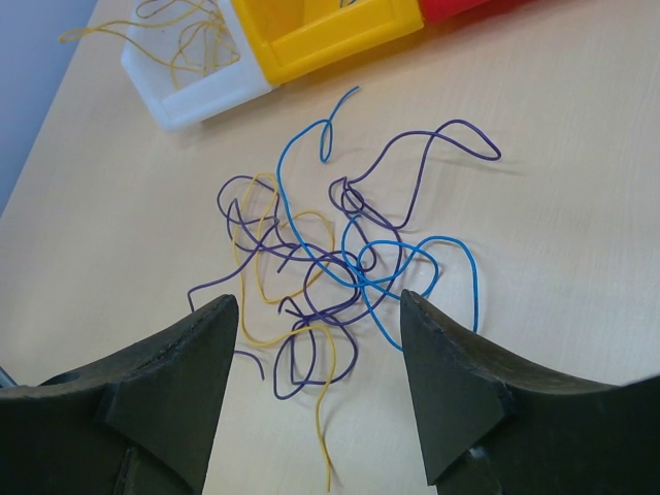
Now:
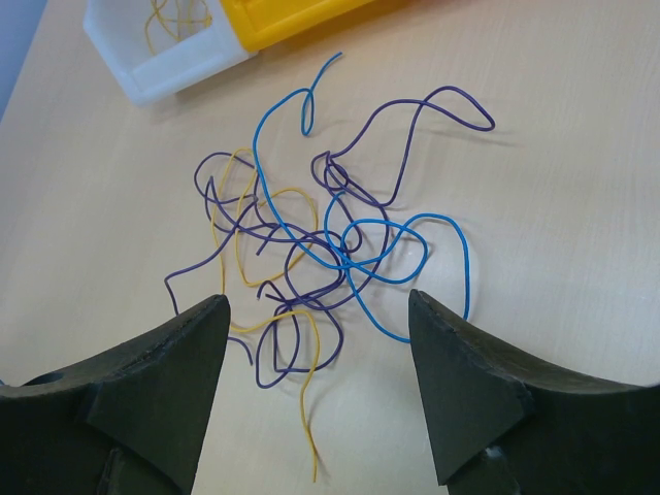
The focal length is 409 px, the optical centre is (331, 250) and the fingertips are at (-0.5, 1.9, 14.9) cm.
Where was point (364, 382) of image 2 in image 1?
[377, 395]
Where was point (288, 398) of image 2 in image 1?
[304, 410]
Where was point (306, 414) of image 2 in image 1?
[321, 425]
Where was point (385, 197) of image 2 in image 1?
[398, 220]
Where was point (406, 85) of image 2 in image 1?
[419, 117]
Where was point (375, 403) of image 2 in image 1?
[388, 416]
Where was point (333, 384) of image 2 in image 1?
[348, 397]
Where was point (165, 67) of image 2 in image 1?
[193, 98]
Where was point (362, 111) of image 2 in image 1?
[377, 141]
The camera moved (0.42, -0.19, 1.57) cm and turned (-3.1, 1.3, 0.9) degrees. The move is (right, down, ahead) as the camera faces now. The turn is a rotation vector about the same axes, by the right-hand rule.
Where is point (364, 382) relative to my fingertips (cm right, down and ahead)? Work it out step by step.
Match in image 1: (377, 395)
Lens distortion: small
With the camera's turn undone = (377, 395) rotated by (3.1, -1.3, -0.9) degrees = (369, 370)
Disparity in y = 370 − 382 = -12 px
Pixels from centre = 370 − 250 = 120 px
Depth = (focal length × move down − pixels from centre × move ahead) / disparity = (409 × (-0.19) − 120 × 1.57) / (-12) = (-77.71 − 188.4) / (-12) = -266.11 / (-12) = 22.2 cm
Right of the camera = (x − centre x) × depth / focal length = (364 − 331) × 22.2 / 409 = 1.8 cm
Down from the camera = (y − centre y) × depth / focal length = (382 − 250) × 22.2 / 409 = 7.2 cm
Offset = (right, down, depth) − fingertips = (1.8, 7.2, 22.2) − (-0.5, 1.9, 14.9) = (2.3, 5.3, 7.3) cm
Is that point where the fingertips would close? no
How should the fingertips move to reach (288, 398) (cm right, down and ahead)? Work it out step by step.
Match in image 1: (304, 410)
Lens distortion: small
With the camera's turn undone = (304, 410) rotated by (3.1, -1.3, -0.9) degrees = (298, 386)
Disparity in y = 386 − 398 = -12 px
Pixels from centre = 386 − 250 = 136 px
Depth = (focal length × move down − pixels from centre × move ahead) / disparity = (409 × (-0.19) − 136 × 1.57) / (-12) = (-77.71 − 213.52) / (-12) = -291.23 / (-12) = 24.3 cm
Right of the camera = (x − centre x) × depth / focal length = (288 − 331) × 24.3 / 409 = -2.6 cm
Down from the camera = (y − centre y) × depth / focal length = (398 − 250) × 24.3 / 409 = 8.8 cm
Offset = (right, down, depth) − fingertips = (-2.6, 8.8, 24.3) − (-0.5, 1.9, 14.9) = (-2.1, 6.9, 9.4) cm
Is that point where the fingertips would close? no
